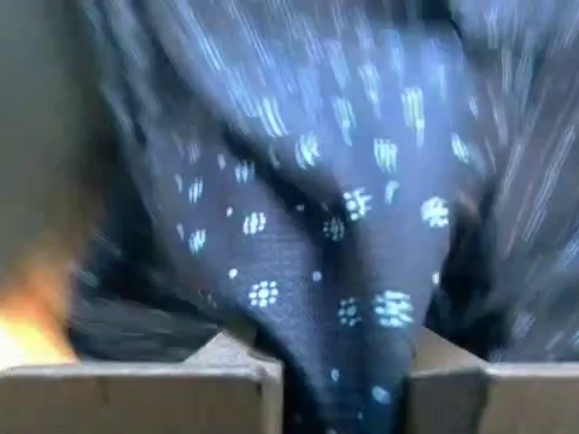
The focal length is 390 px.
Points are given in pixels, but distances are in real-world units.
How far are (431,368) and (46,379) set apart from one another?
0.048 m

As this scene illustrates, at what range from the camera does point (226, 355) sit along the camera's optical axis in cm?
6.0

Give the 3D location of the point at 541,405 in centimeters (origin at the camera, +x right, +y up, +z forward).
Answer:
(2.3, -1.7, 3.6)

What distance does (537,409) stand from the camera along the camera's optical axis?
3.6 cm

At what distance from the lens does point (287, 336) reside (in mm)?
66

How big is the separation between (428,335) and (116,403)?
0.053m

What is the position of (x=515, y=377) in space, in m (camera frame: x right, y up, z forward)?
(0.020, -0.015, 0.036)

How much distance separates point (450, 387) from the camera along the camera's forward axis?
0.141 feet

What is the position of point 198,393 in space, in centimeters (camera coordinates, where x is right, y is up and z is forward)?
(-0.8, -1.6, 3.4)

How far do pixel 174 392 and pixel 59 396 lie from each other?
0.010 metres

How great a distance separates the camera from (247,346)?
2.48 inches

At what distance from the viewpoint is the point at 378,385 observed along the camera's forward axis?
0.061 metres

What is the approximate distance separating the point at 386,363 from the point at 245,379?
0.033 m

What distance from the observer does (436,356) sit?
6.1cm

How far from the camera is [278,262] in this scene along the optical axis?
0.263 ft

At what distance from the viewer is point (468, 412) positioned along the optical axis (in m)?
0.040
